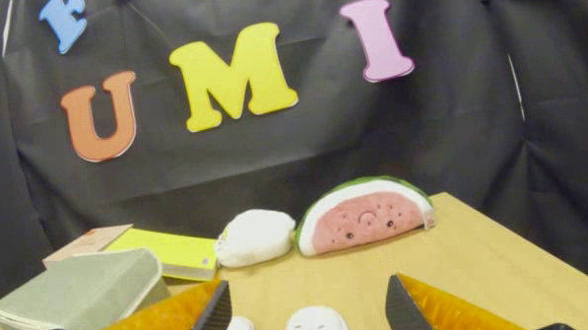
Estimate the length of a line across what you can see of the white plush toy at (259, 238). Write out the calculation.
Real size ≈ 15.5 cm
Edges: (219, 238), (292, 238)
Size in pixels = 292 - 219 = 73 px
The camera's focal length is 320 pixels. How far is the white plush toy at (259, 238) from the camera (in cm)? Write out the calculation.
Depth = focal length * real size / size in pixels = 320 * 15.5 / 73 = 67.9 cm
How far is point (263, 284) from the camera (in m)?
0.53
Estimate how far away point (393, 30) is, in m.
0.88
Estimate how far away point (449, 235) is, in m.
0.55
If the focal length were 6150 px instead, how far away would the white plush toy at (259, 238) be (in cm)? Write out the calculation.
Depth = focal length * real size / size in pixels = 6150 * 15.5 / 73 = 1305.8 cm
